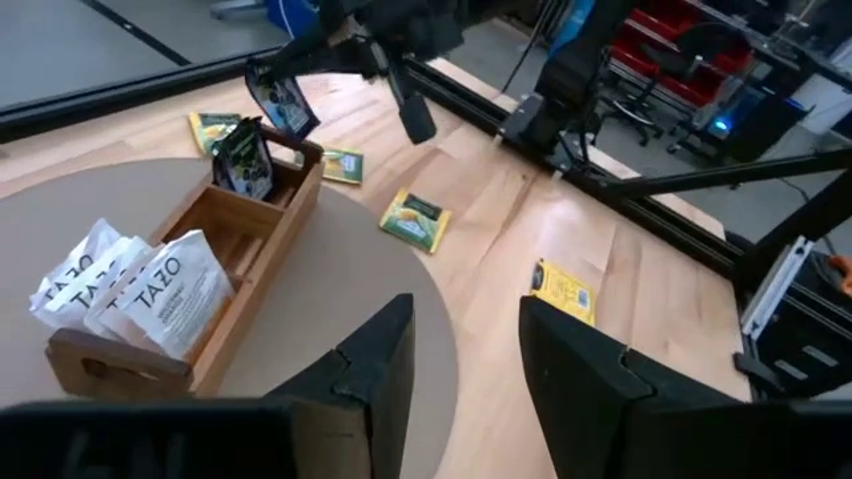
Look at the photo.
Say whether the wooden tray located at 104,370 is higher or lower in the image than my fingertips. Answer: Lower
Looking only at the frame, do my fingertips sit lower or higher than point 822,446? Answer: Higher
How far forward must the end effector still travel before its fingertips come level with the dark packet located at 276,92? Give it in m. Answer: Approximately 0.241 metres
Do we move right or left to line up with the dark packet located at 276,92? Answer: Left
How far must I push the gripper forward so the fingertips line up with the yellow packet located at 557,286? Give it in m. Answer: Approximately 0.343 metres
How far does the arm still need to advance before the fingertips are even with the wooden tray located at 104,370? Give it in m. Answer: Approximately 0.097 metres
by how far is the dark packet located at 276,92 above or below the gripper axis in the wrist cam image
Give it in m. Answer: 0.052 metres up
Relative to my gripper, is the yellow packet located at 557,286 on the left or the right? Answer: Right
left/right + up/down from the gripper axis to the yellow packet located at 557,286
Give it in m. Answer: 0.132 metres right and 0.156 metres down
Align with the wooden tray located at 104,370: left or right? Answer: Left
